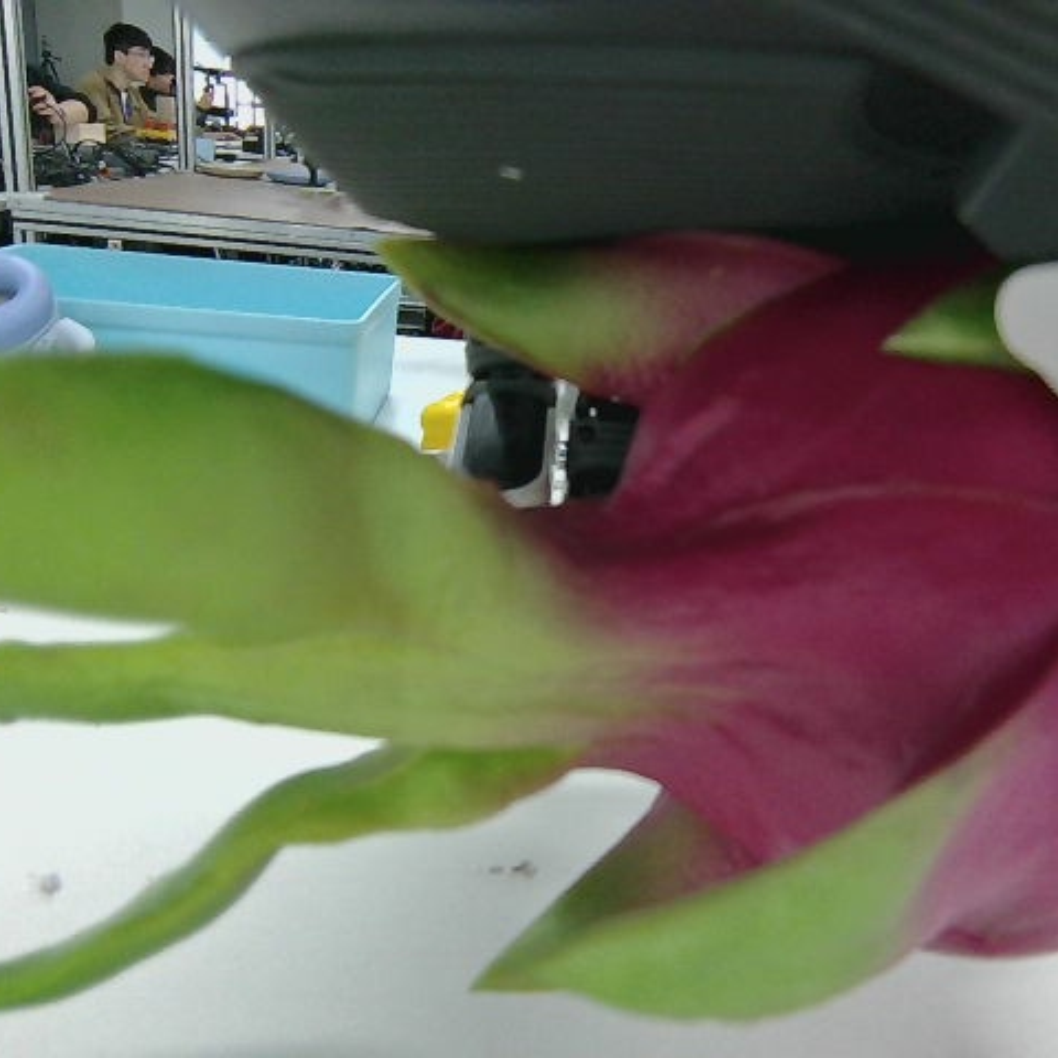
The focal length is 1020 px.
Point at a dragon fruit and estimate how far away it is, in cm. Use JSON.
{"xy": [951, 699], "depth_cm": 8.9}
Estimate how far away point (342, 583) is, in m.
0.086
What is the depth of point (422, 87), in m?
0.077
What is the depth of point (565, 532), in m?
0.095
